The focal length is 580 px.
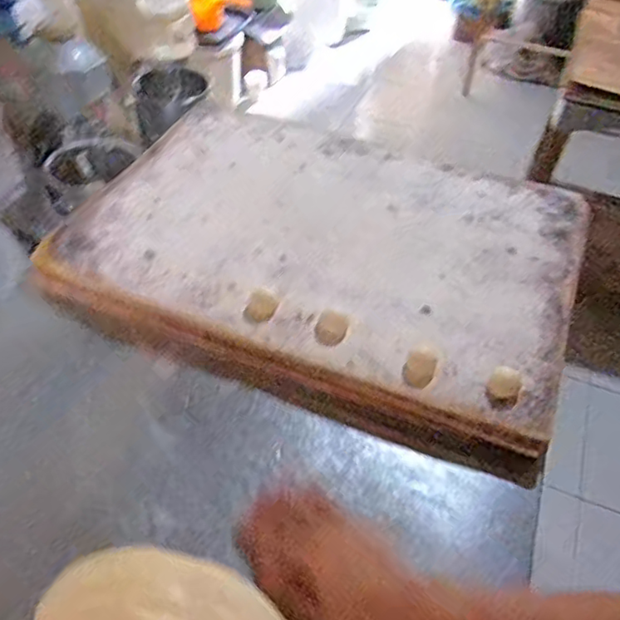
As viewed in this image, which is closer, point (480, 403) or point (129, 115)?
point (480, 403)

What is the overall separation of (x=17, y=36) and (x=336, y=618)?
5.498ft

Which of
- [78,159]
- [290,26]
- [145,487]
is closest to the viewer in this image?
[145,487]

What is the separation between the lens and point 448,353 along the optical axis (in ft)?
1.998

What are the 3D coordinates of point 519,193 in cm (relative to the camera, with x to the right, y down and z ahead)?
(28.7, -16.0, 80.3)

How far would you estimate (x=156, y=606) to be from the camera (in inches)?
17.82

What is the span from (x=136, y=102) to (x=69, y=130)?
0.838 ft

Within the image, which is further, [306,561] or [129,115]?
[129,115]

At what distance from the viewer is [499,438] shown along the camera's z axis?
1.822 ft

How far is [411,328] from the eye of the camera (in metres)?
0.626

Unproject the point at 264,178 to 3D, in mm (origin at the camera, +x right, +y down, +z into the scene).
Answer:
(-62, -181, 803)

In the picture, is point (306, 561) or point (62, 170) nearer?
point (306, 561)

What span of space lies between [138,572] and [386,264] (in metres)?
0.410

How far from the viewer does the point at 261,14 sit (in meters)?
2.603

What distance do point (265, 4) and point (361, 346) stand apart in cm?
242.2

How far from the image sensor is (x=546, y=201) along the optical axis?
0.789m

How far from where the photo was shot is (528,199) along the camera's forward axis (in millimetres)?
794

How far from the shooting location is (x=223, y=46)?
255.4cm

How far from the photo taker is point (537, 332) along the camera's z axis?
637 mm

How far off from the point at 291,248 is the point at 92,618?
16.97 inches

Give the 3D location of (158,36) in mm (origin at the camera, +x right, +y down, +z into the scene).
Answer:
(-469, -846, 1806)

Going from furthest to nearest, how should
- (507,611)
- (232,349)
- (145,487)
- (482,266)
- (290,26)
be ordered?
1. (290,26)
2. (482,266)
3. (232,349)
4. (145,487)
5. (507,611)

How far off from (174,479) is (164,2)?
74.15 inches
